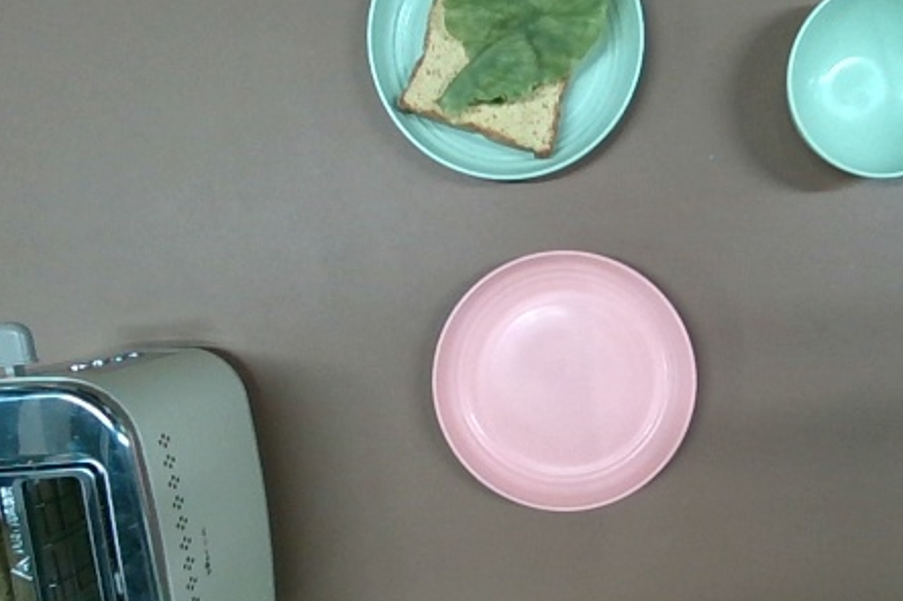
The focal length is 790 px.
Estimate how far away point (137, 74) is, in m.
0.60
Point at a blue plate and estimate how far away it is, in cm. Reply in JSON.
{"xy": [602, 90], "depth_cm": 58.4}
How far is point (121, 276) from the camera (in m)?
0.62
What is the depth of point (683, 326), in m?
0.61
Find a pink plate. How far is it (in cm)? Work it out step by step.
Location: (565, 359)
Edges: (473, 289), (657, 474)
Apparent size = √((657 − 473)² + (474 − 289)²) = 261 px
Actual size ≈ 20.1 cm
Depth = focal length × actual size / apparent size = 790 × 20.1 / 261 = 60.8 cm
